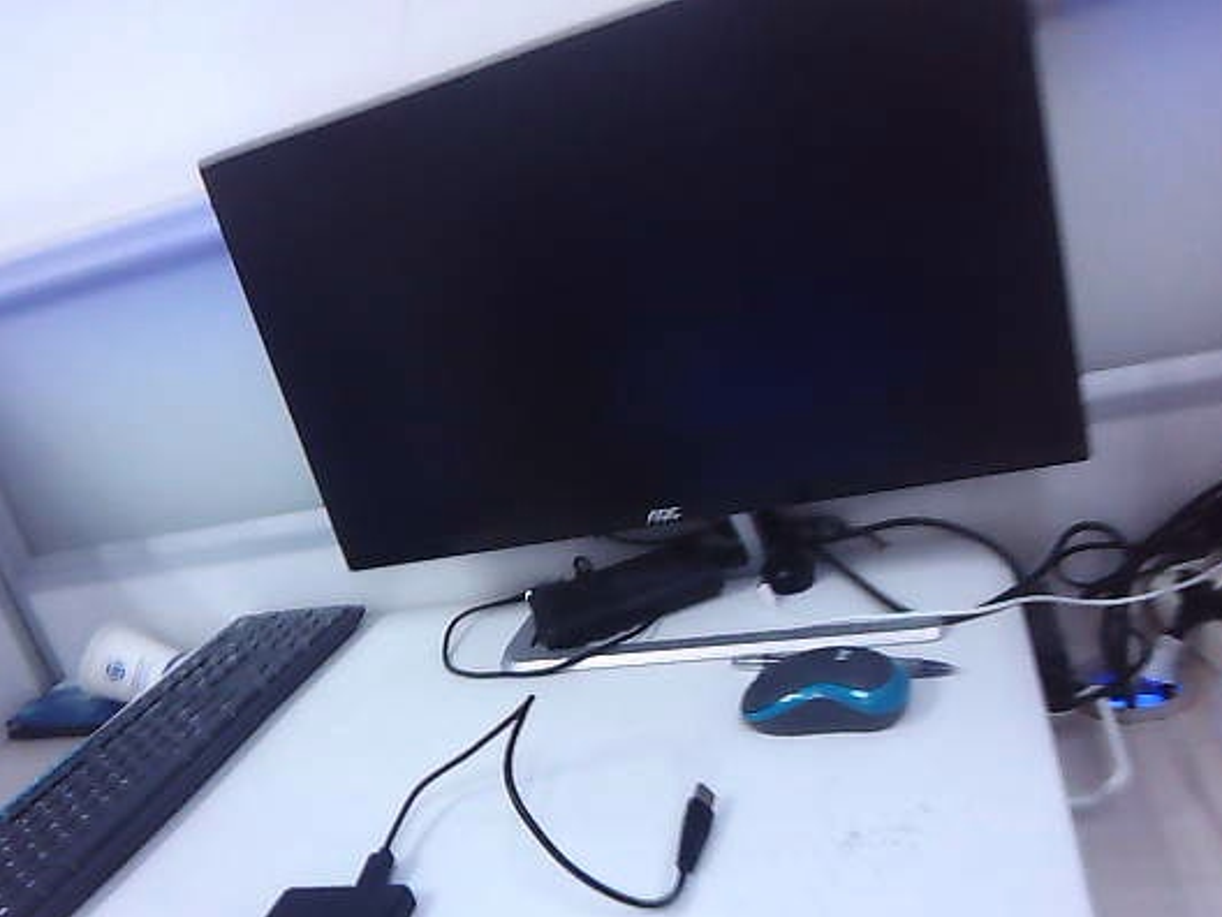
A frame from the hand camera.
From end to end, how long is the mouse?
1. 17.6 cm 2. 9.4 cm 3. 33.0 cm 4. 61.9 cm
2
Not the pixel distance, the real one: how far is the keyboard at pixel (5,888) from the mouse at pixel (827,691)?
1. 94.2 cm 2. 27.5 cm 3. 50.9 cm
3
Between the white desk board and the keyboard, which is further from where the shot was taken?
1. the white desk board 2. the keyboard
2
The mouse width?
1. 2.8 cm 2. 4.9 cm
2
